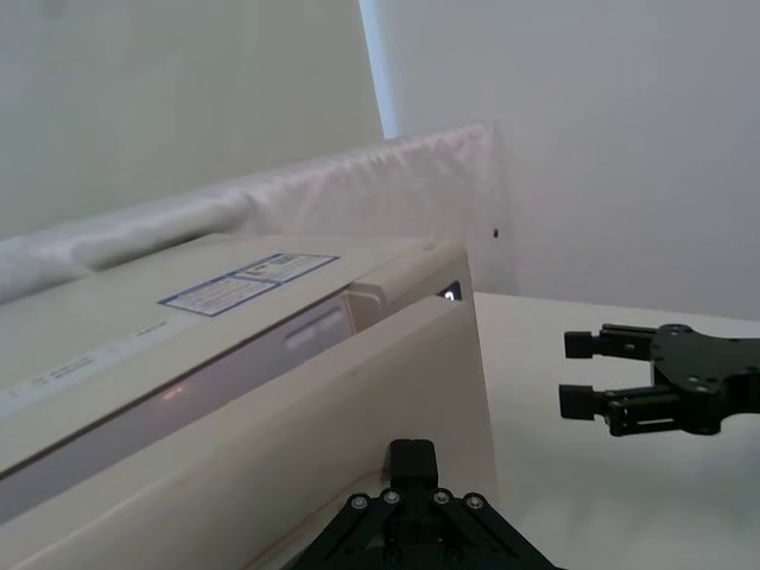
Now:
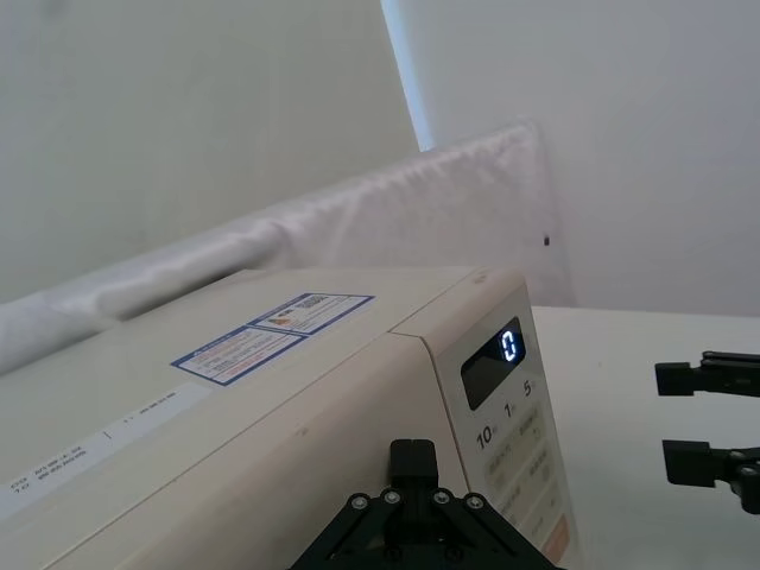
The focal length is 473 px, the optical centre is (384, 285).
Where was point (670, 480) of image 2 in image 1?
[562, 416]
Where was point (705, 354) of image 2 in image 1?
[604, 326]
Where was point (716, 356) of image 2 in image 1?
[611, 328]
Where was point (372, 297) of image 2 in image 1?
[337, 257]
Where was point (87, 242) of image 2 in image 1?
[57, 196]
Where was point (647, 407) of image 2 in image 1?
[567, 382]
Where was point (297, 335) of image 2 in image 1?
[273, 283]
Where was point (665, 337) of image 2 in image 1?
[590, 325]
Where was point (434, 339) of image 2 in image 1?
[389, 288]
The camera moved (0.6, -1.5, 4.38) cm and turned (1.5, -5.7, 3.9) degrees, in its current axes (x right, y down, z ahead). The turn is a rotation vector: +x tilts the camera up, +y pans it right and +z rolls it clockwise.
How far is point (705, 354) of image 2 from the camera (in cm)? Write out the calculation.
Same point in image 1: (604, 326)
Lens distortion: small
With the camera's turn undone = (604, 326) rotated by (-1.5, 5.7, -3.9) degrees = (668, 323)
Disparity in x = 668 - 705 = -37 px
Pixels from centre = 668 - 384 = 284 px
Depth = (focal length * move right - pixels from centre * move ahead) / disparity = (473 * 0.6 - 284 * 4.38) / (-37) = (283.8 - 1243.92) / (-37) = -960.12 / (-37) = 25.9 cm
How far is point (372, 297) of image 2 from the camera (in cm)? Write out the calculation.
Same point in image 1: (337, 257)
Lens distortion: small
With the camera's turn undone = (337, 257) rotated by (-1.5, 5.7, -3.9) degrees = (383, 271)
Disparity in y = 271 - 297 = -26 px
Pixels from centre = 271 - 285 = -14 px
Depth = (focal length * move down - pixels from centre * move ahead) / disparity = (473 * (-1.5) - (-14) * 4.38) / (-26) = (-709.5 - (-61.32)) / (-26) = -648.18 / (-26) = 24.9 cm
